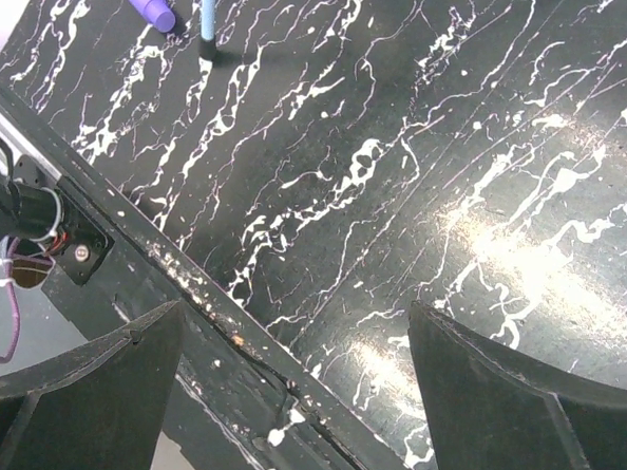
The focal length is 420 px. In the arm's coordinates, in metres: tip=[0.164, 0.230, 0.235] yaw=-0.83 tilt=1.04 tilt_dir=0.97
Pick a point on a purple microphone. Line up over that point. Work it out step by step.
Purple microphone: at (158, 15)
Going straight down, the gripper lands at: (392, 313)
Offset right in the image ≈ -0.235 m
Offset up in the image ≈ 0.321 m
Image right, in the arm's axes = (cos(yaw), sin(yaw)) = (cos(-0.83), sin(-0.83)) = (0.675, -0.738)
Image up, in the arm's axes = (-sin(yaw), cos(yaw)) = (0.738, 0.675)
Move = offset right · image right + offset up · image up = -0.235 · (0.675, -0.738) + 0.321 · (0.738, 0.675) = (0.078, 0.390) m
New position = tip + move = (0.164, 0.230) + (0.078, 0.390) = (0.242, 0.620) m
Distance to move = √(0.078² + 0.390²) = 0.398 m
Lined up before the move (within 0.02 m)? 0.398 ≥ 0.02, so no
